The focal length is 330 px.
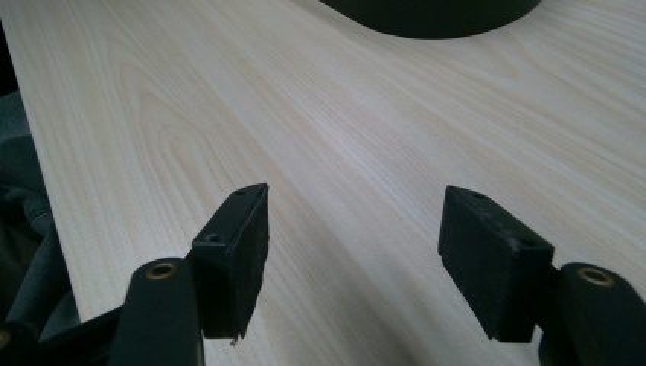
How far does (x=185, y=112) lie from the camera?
198mm

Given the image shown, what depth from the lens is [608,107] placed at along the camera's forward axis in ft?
0.53

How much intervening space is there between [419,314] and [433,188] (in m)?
0.06

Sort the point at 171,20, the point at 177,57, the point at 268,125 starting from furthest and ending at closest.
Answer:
the point at 171,20 → the point at 177,57 → the point at 268,125

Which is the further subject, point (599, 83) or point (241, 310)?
point (599, 83)

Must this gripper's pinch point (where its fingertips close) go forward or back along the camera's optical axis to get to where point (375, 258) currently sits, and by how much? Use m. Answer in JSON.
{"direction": "forward", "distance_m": 0.027}

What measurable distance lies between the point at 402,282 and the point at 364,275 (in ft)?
0.05

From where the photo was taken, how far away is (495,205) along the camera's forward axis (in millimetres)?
85

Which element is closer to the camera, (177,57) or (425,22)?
(425,22)

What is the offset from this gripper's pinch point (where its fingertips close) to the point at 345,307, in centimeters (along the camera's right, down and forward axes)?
(0.0, 4.1, 1.8)

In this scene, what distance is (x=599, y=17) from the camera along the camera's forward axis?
194 millimetres

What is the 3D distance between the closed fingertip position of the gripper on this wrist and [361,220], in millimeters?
38

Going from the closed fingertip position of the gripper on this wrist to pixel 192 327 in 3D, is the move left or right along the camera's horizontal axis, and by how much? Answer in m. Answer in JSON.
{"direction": "left", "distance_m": 0.030}

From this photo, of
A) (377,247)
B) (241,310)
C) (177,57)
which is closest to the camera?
(241,310)

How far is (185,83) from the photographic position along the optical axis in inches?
8.35

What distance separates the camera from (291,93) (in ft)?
0.64

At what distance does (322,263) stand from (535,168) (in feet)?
0.35

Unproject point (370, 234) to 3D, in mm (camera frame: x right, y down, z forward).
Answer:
(22, 22, 145)

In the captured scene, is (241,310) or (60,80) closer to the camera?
(241,310)

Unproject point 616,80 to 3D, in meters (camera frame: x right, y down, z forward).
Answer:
(0.152, -0.054, 0.169)

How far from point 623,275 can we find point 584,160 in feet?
0.17

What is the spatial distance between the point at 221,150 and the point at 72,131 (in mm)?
103

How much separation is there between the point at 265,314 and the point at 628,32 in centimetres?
24.4

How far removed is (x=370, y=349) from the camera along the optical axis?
12.2 cm

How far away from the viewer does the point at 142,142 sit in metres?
0.19

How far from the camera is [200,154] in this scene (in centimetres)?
18.0

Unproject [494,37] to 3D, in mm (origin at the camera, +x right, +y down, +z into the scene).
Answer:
(104, -88, 197)
